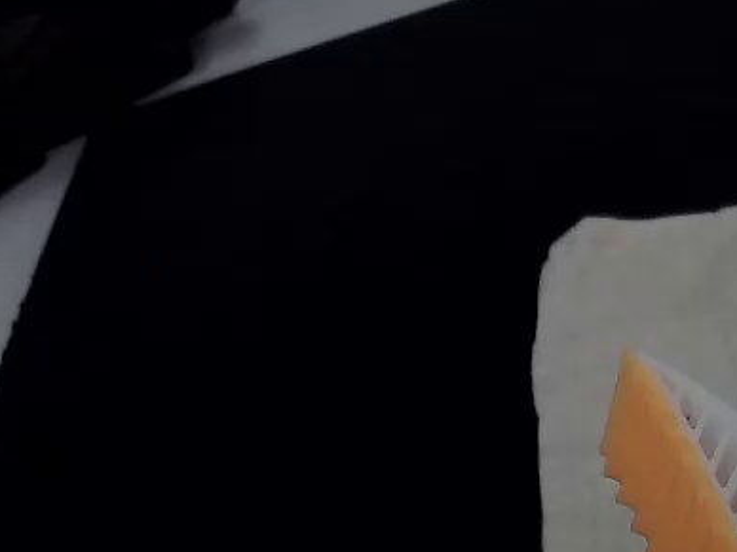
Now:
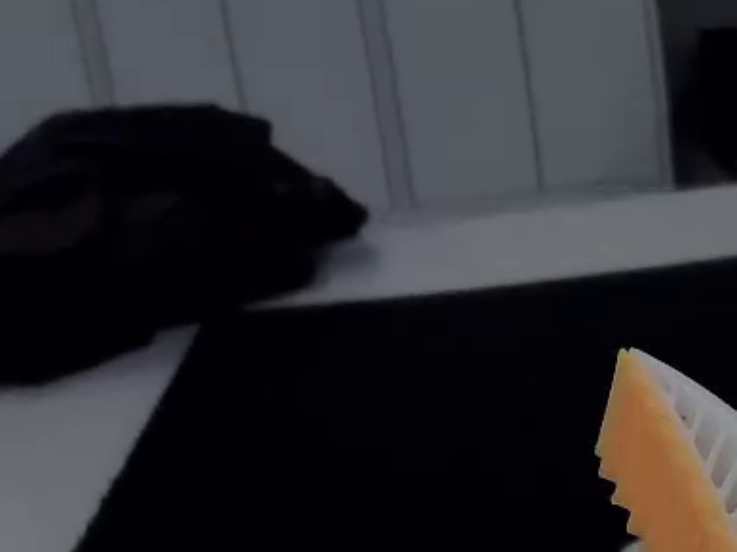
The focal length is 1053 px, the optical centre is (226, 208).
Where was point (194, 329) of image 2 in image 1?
[82, 140]
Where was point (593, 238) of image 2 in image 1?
out of view
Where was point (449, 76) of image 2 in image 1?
out of view
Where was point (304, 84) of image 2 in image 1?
out of view
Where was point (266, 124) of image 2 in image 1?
out of view
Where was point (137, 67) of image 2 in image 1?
out of view
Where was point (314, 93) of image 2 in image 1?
out of view
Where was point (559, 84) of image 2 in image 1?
out of view
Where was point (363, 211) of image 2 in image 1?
out of view
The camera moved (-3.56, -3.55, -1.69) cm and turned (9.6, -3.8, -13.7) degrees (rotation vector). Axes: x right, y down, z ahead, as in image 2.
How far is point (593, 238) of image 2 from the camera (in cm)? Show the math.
In image 1: out of view, so can't triangulate
Estimated depth ≈ 98.2 cm
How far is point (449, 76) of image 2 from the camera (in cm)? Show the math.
In image 1: out of view, so can't triangulate
Estimated depth ≈ 332.6 cm
